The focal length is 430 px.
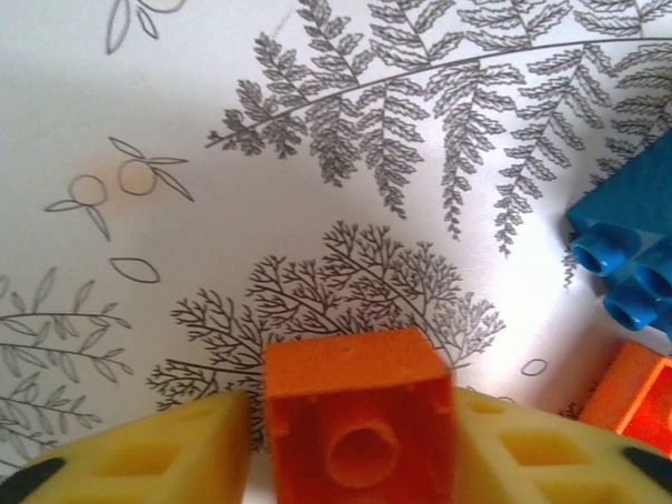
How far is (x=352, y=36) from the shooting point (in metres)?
0.08

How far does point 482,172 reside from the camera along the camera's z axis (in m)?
0.09

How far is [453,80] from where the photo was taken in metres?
0.09

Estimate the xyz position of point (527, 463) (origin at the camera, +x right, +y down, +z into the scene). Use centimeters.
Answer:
(3.2, 3.5, 7.2)

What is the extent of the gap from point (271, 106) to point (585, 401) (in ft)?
0.34

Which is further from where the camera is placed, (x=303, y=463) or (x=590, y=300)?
(x=590, y=300)

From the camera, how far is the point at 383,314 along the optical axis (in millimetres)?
93

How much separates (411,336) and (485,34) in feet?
0.20

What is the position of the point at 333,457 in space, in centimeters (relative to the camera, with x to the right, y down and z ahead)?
(0.0, 3.7, 7.8)

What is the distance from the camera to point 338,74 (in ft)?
0.27

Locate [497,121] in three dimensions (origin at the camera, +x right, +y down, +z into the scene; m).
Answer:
(0.033, -0.027, 0.088)

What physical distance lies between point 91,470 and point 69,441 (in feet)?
0.12

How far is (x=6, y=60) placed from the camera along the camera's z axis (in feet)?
0.24

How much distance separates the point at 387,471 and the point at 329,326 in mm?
30

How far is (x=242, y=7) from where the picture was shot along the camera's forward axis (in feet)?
0.25

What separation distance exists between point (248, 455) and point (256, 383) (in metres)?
0.01

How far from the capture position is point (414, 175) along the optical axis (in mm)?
88

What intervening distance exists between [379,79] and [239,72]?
26 millimetres

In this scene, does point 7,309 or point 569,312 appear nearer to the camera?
point 7,309

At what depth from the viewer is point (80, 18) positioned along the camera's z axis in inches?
2.84
